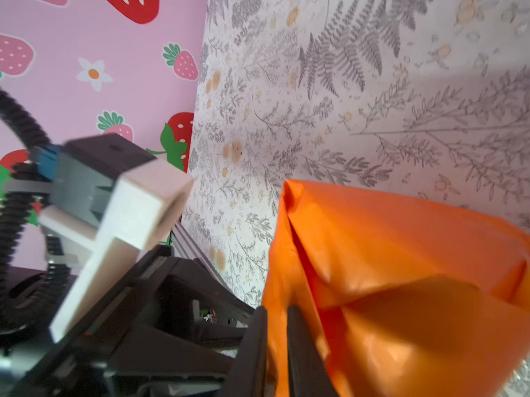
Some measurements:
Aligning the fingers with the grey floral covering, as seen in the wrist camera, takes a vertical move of 3 inches up.
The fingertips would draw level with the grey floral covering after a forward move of 5 inches.
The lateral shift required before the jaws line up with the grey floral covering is 5 inches to the right.
